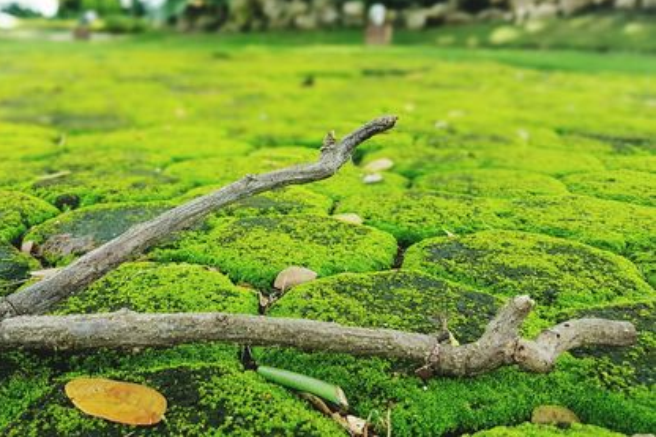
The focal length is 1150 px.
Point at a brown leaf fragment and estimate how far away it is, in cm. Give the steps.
Pixel: (117, 401)
Edge pixels: (65, 388), (164, 410)
Size in pixels = sqrt((164 - 65)^2 + (410 - 388)^2) = 101 px
Physical size ≈ 3.9 cm
Distance = focal length * physical size / size in pixels = 1150 * 3.9 / 101 = 44.4 cm
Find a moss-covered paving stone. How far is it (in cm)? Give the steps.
Pixel: (284, 246)
Edge pixels: (152, 253), (395, 246)
Size in pixels = sqrt((395 - 152)^2 + (253 - 246)^2) = 243 px
Physical size ≈ 12.7 cm
Distance = focal length * physical size / size in pixels = 1150 * 12.7 / 243 = 60.1 cm
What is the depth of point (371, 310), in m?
0.513
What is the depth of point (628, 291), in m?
0.541
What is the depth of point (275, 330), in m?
0.435
